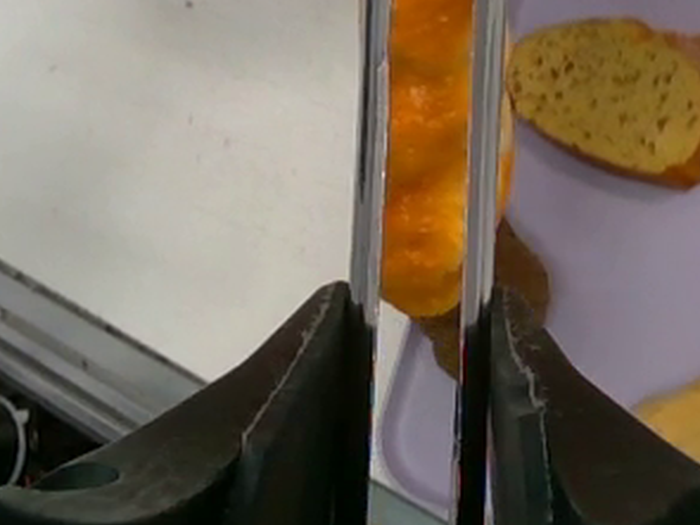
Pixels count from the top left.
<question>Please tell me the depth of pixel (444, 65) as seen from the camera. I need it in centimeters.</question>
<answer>about 15.6 cm</answer>
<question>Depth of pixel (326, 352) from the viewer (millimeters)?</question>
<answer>about 119 mm</answer>
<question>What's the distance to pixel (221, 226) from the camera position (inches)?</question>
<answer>about 22.8 in</answer>
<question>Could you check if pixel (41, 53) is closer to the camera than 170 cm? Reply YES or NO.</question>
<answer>YES</answer>
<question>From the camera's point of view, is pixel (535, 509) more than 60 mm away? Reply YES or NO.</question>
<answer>YES</answer>
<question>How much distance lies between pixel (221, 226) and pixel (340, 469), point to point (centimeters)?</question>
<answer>about 45.9 cm</answer>
